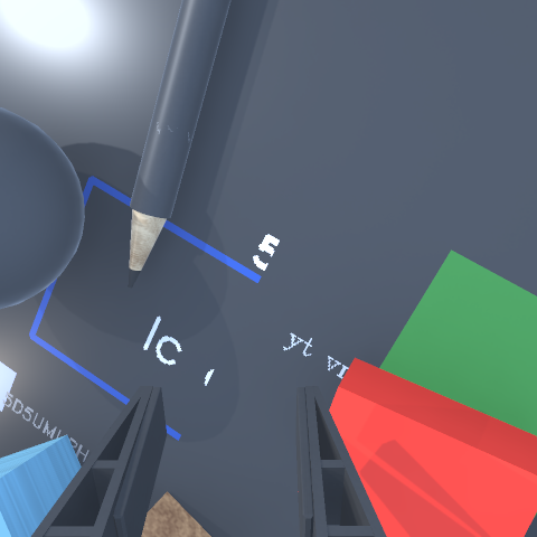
**Which one, up or down in the camera frame, makes the tool point straight at the marker at [173, 123]?**
up

**to point at the block at [6, 493] how must the gripper move in left right and up down
[millimetres] Count right and up as positive.**
(-70, -50)

**What's the along-axis gap between the gripper tips and the marker at [173, 123] (millimetres)?**
56

**State the lateral offset of the marker at [173, 123] with respect to the gripper tips. [millimetres] Count right as positive.**
-17

**How far forward until the jaws are level with the block at [6, 493] (millimetres)?**
20

**Find the offset of the block at [436, 460] from the fingertip point, expressed in the gripper frame. [millimetres] Count right and up and forward as positive.**
(47, -15, 0)

